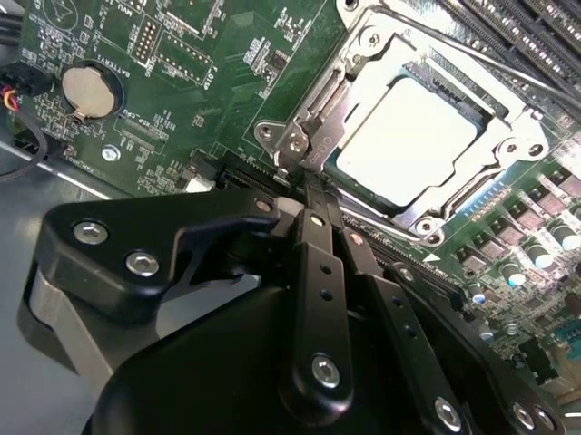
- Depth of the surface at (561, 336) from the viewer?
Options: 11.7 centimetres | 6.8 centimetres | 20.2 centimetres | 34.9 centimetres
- 20.2 centimetres
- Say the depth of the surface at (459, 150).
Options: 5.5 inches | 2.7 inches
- 5.5 inches
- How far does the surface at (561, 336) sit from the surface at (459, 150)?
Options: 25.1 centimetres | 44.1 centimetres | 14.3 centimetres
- 14.3 centimetres
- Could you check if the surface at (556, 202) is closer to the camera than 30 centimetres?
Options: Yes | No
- Yes
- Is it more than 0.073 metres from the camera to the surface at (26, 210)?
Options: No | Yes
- Yes
